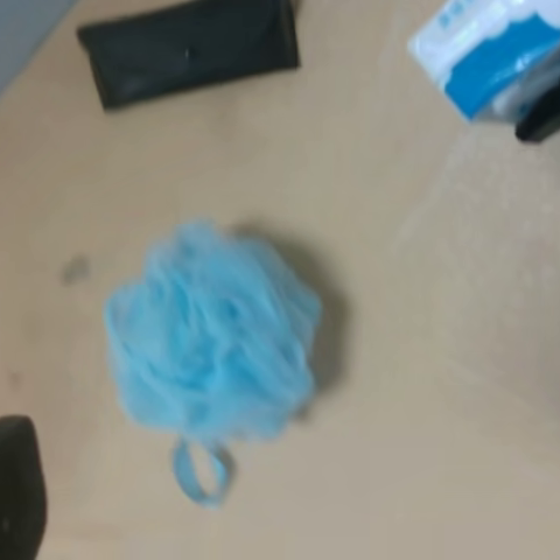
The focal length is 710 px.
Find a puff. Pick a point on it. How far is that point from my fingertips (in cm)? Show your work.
Where the fingertips would meet: at (321, 456), depth ≈ 12.4 cm
Puff: at (215, 333), depth ≈ 41.2 cm
Forward = object depth - fingertip depth = 41.2 - 12.4 = 28.8 cm
Right of the fingertips ≈ -5.4 cm
Down from the fingertips ≈ -0.2 cm
Straight-line distance = sqrt(forward^2 + right^2 + down^2) = sqrt(28.8^2 + (-5.4)^2 + (-0.2)^2) = 29.3 cm
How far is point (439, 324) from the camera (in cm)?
51.2
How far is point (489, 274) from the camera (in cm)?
51.9
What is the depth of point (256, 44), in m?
0.571
